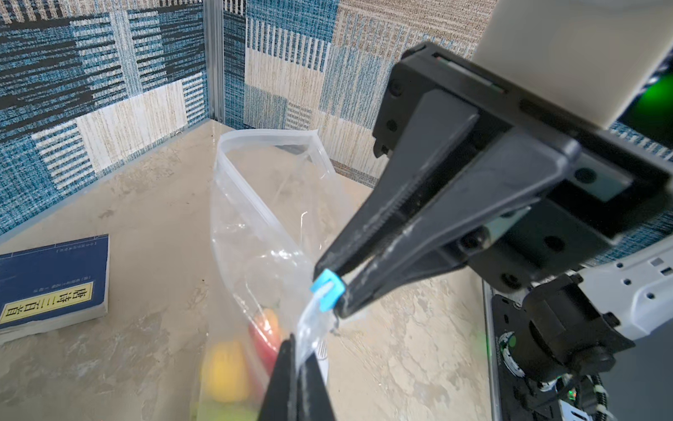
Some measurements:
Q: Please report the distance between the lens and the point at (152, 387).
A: about 30.6 centimetres
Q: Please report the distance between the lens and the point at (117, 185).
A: about 48.4 centimetres
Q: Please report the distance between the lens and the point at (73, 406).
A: about 27.3 centimetres
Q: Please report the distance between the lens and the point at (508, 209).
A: about 9.9 centimetres
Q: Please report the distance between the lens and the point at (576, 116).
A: about 11.3 centimetres
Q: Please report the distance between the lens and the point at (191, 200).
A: about 51.0 centimetres
